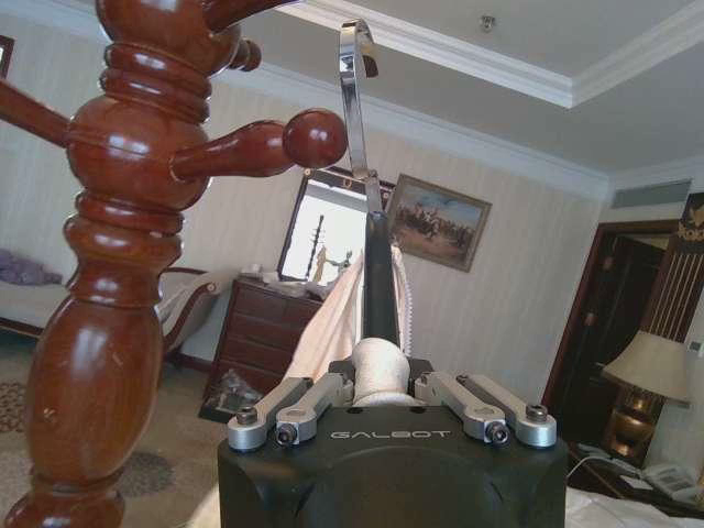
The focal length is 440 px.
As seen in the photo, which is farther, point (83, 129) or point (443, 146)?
point (443, 146)

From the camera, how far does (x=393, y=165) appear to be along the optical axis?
353.1 centimetres

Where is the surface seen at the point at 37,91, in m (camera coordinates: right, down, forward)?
(-2.400, -1.352, 3.259)

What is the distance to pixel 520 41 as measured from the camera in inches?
90.17

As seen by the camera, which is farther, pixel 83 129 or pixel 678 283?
pixel 678 283

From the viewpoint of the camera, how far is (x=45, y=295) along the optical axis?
2988mm

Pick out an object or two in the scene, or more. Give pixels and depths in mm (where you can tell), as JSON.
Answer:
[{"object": "clothes hanger", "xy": [380, 286]}, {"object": "dark red stand", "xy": [106, 286], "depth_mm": 263}]

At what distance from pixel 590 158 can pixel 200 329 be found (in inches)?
133.41

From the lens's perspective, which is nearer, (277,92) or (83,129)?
(83,129)

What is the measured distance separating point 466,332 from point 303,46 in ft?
8.309

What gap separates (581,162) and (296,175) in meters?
2.319

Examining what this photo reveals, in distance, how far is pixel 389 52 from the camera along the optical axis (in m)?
2.557

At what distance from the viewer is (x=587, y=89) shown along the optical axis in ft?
7.963

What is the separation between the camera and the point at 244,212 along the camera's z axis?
3471 mm

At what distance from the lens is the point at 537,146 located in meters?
3.455

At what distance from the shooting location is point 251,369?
3084mm

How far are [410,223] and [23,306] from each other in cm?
276.6

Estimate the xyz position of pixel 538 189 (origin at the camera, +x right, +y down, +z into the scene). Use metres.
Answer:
(1.549, -0.674, 3.633)
